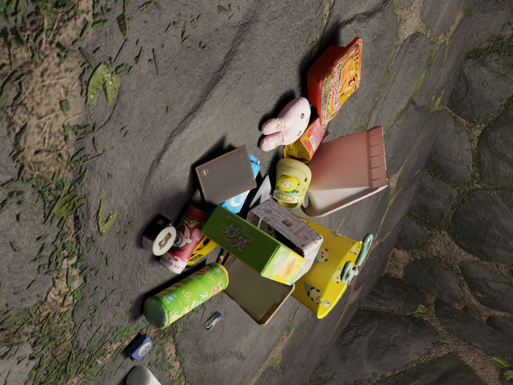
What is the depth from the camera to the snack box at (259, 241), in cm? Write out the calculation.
Opposite edges: (209, 218), (297, 275)
Physical size across the view ≈ 21.5 cm
Size in pixels = sqrt((297 - 209)^2 + (275 - 218)^2) = 105 px
Focal length ≈ 490 px
Depth = focal length * physical size / size in pixels = 490 * 21.5 / 105 = 100.3 cm
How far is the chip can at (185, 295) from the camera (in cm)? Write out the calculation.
Opposite edges: (146, 319), (225, 268)
Physical size across the view ≈ 20.7 cm
Size in pixels = sqrt((225 - 146)^2 + (319 - 268)^2) = 94 px
Depth = focal length * physical size / size in pixels = 490 * 20.7 / 94 = 107.9 cm
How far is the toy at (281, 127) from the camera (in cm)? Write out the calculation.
Opposite edges: (260, 148), (310, 106)
Physical size across the view ≈ 15.2 cm
Size in pixels = sqrt((310 - 260)^2 + (148 - 106)^2) = 65 px
Depth = focal length * physical size / size in pixels = 490 * 15.2 / 65 = 114.6 cm
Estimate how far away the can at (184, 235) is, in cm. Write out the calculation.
Opposite edges: (201, 210), (169, 270)
Physical size across the view ≈ 13.8 cm
Size in pixels = sqrt((201 - 169)^2 + (270 - 210)^2) = 68 px
Depth = focal length * physical size / size in pixels = 490 * 13.8 / 68 = 99.4 cm
